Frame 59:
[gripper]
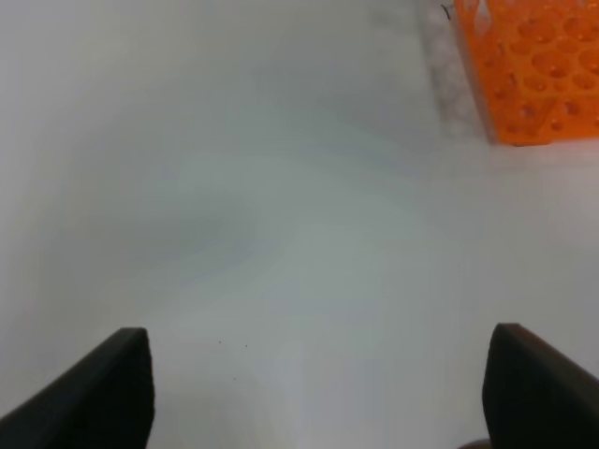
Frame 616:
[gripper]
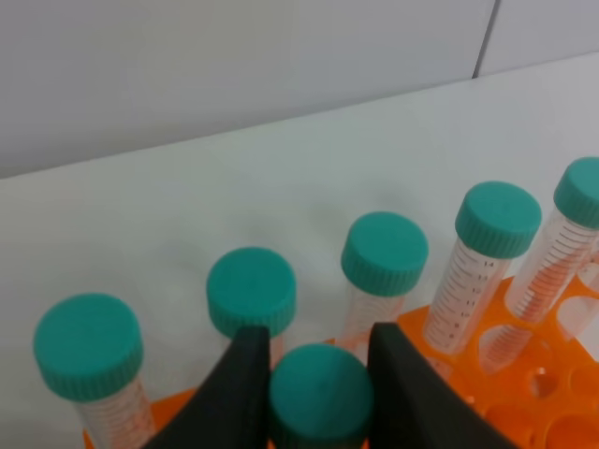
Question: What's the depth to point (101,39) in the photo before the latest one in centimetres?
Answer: 49.2 cm

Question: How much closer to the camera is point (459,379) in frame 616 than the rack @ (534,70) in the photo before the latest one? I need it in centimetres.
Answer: 21.8 cm

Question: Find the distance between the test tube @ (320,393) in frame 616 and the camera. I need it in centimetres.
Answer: 10.4 cm

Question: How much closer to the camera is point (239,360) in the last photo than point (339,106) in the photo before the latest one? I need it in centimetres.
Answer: 36.0 cm

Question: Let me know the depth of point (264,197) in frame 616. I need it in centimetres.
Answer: 31.6 cm

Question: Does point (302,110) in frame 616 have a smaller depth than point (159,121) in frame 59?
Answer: yes

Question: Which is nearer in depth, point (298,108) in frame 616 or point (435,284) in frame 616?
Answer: point (435,284) in frame 616

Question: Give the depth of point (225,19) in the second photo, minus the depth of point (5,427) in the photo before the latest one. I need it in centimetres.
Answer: 22.0 cm

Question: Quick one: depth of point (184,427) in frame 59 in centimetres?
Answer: 32.9 cm

